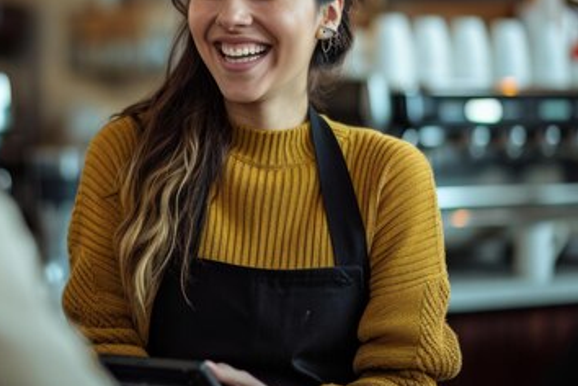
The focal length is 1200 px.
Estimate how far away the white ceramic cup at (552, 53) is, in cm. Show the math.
Endpoints: (547, 19), (552, 88)
Physical size ≈ 21.1 cm
Size in pixels = sqrt((552 - 547)^2 + (88 - 19)^2) = 69 px
Depth = focal length * physical size / size in pixels = 1200 * 21.1 / 69 = 367.0 cm
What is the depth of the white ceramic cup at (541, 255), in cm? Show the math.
Endpoints: (541, 221), (541, 283)
Physical size ≈ 15.8 cm
Size in pixels = 283 - 221 = 62 px
Depth = focal length * physical size / size in pixels = 1200 * 15.8 / 62 = 305.8 cm
